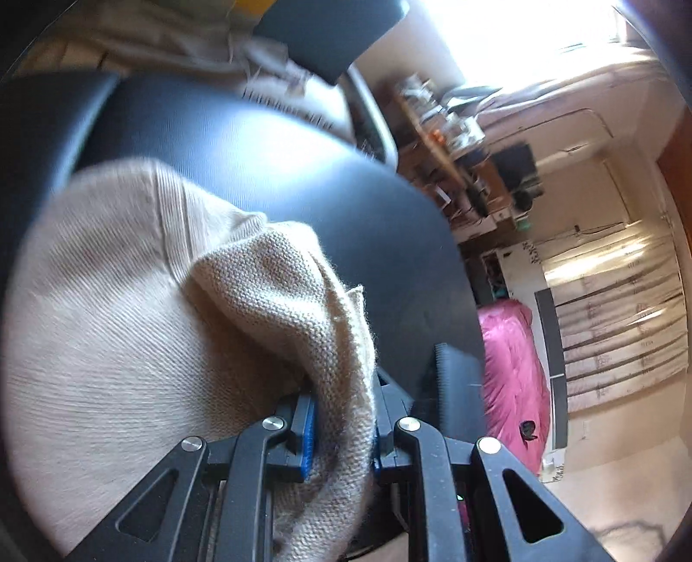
What depth does the camera see the cream knit sweater @ column 129, row 328 at?
roughly 107 mm
how far away is the spot at pixel column 197, row 401 from the camera in this shot
roughly 118 mm
How much distance separates the camera from the spot at pixel column 139, row 397?
roughly 101 mm
Seen from the camera, which is farther off, the spot at pixel column 426, row 257 or the spot at pixel column 262, row 201?
the spot at pixel column 426, row 257
Give me the depth of the spot at pixel column 373, row 278.
roughly 372 mm
Depth-wise, how much farther is the spot at pixel column 524, row 266 than the spot at pixel column 212, row 212?
roughly 1814 mm
